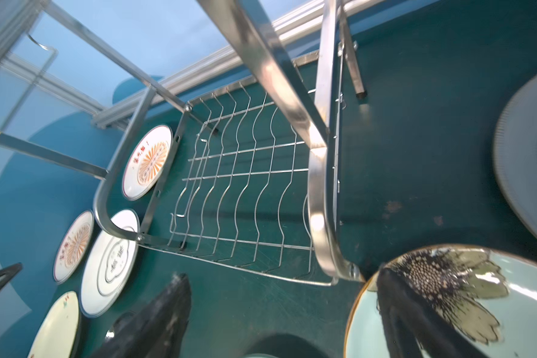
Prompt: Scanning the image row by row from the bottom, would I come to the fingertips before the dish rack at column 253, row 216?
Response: Yes

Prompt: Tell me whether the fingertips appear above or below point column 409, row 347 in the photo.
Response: Above

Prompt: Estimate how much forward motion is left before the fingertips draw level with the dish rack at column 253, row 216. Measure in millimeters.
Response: 191 millimeters

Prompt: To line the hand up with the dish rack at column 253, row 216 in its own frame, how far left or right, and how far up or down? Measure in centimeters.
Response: Left 3.9 centimeters, down 11.4 centimeters

